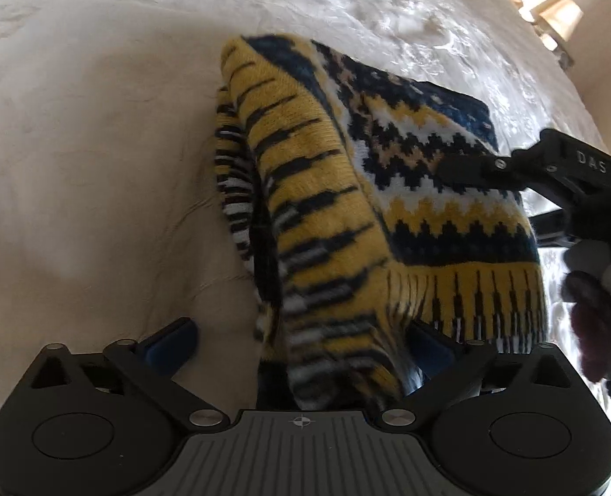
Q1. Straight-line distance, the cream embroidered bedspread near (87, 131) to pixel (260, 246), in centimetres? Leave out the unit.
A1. 9.8

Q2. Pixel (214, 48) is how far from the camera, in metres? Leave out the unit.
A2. 0.164

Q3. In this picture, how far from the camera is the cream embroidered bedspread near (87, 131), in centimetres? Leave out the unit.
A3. 11.7

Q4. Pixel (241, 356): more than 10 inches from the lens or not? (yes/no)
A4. no

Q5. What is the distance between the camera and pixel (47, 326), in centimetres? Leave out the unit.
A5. 8.9

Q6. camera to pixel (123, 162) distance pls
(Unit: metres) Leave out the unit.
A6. 0.122

